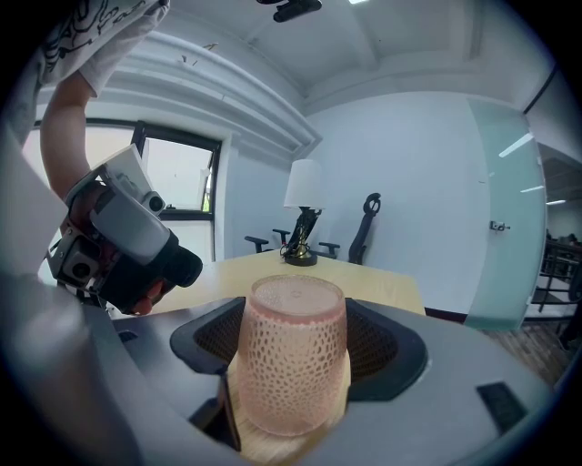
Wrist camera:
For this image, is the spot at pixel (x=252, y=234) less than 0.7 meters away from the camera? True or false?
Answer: false
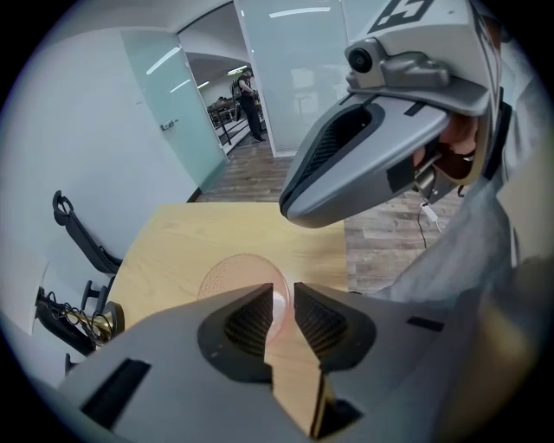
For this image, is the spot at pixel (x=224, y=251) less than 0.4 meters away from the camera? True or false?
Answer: true
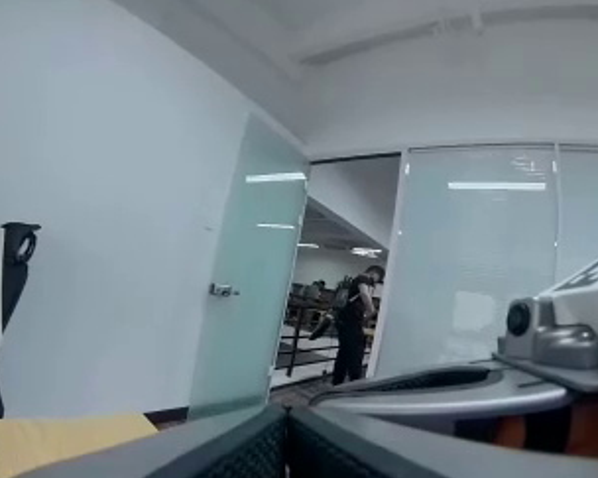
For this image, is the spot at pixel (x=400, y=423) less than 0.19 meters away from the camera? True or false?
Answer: true
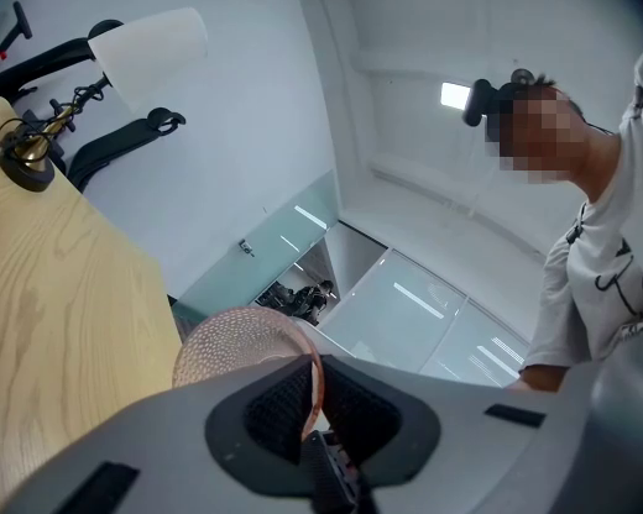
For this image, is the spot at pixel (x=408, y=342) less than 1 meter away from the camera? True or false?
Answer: false
